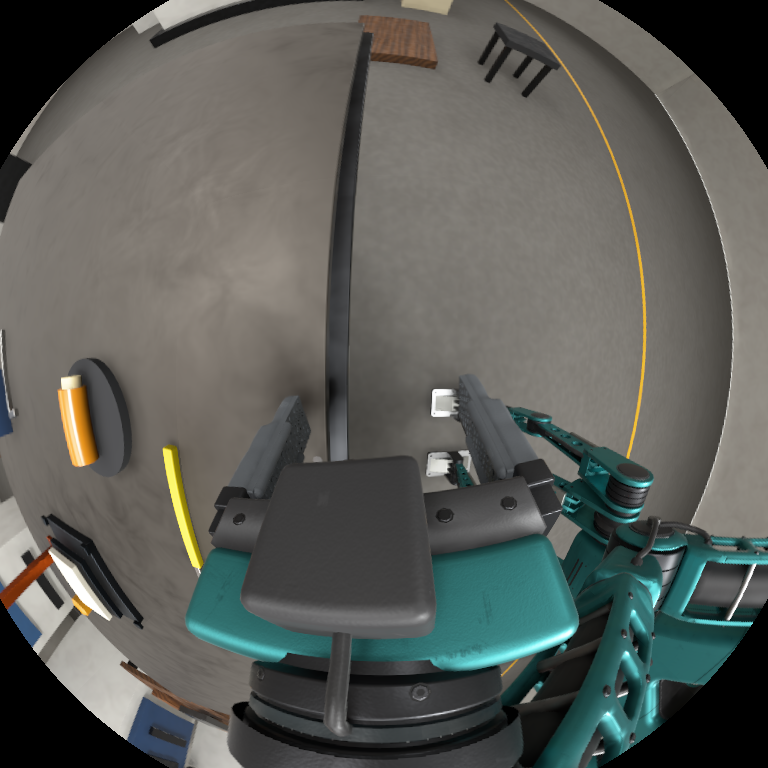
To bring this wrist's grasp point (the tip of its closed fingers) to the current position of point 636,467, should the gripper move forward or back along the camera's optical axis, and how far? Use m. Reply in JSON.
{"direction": "forward", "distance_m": 0.120}

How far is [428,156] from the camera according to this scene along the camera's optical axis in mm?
917

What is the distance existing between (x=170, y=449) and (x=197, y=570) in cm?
14.5

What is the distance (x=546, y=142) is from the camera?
37.40 inches

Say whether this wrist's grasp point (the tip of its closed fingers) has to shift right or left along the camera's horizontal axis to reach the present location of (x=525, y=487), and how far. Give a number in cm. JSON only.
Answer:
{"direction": "right", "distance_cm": 4.2}

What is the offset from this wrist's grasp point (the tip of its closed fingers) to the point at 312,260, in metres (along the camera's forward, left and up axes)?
(0.008, 0.047, 0.098)

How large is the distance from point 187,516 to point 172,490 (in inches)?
1.24

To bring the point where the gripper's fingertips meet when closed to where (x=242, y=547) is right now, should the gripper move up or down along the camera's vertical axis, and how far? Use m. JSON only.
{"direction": "down", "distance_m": 0.033}

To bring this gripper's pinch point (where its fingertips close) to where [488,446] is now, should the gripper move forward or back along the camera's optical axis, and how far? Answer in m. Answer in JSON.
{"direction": "back", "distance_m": 0.061}

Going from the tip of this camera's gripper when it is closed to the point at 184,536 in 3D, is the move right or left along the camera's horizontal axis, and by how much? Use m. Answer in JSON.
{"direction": "left", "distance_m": 0.187}

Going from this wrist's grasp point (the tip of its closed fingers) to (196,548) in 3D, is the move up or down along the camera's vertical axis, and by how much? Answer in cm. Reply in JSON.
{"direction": "down", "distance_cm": 15.0}

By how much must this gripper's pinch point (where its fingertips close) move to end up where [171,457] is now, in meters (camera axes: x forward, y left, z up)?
(0.004, 0.171, -0.047)

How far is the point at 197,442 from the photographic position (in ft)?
0.568

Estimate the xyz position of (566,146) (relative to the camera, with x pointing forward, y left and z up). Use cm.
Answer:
(96.4, -124.3, 161.7)

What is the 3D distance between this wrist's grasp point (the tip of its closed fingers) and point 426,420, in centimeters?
96.4

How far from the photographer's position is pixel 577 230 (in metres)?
1.056

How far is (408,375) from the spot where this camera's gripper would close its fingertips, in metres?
0.906

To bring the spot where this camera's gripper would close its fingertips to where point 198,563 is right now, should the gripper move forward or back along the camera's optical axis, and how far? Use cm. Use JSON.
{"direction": "forward", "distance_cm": 2.0}

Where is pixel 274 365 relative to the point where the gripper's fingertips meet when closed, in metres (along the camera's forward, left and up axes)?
(0.016, 0.074, 0.026)
